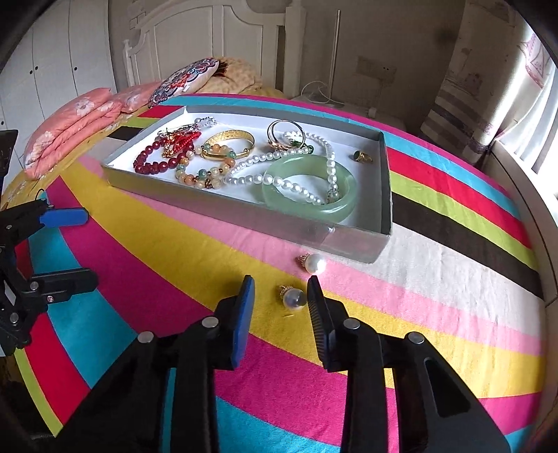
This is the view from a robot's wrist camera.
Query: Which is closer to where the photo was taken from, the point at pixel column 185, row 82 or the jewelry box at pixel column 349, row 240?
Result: The jewelry box
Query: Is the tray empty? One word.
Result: No
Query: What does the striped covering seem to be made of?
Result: It seems to be made of woven fabric.
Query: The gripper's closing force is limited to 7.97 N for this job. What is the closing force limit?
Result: The closing force limit is 7.97 N.
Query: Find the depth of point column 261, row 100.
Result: 36.3 cm
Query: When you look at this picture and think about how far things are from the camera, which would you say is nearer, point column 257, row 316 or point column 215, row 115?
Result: Point column 257, row 316
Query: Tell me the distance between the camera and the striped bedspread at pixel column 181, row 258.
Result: 14.1 cm
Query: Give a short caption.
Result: A robot gripper reaches for a small earring beside a tray of jewelry on a colorful striped cloth.
